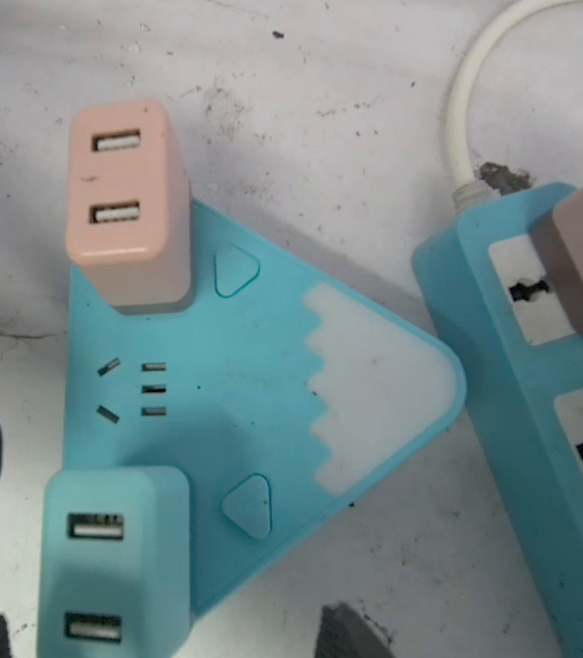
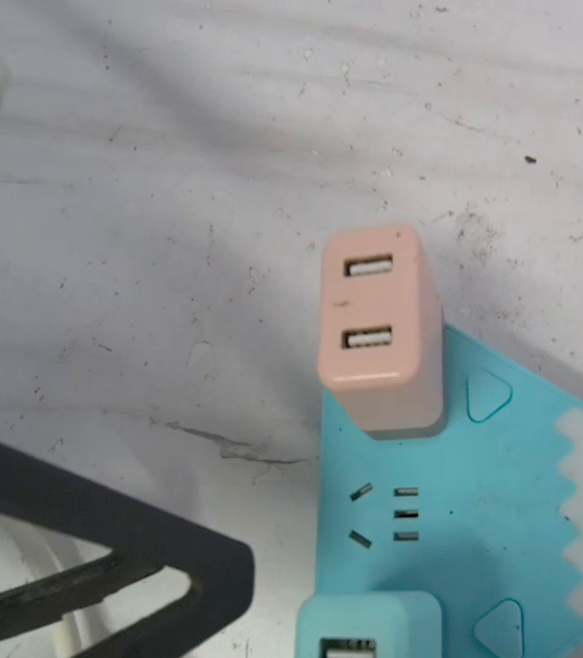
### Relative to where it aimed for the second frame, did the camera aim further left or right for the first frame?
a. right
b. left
a. right

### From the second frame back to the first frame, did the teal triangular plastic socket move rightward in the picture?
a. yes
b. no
b. no

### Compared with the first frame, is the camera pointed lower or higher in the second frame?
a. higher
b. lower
a. higher

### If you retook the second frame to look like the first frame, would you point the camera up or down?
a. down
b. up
a. down

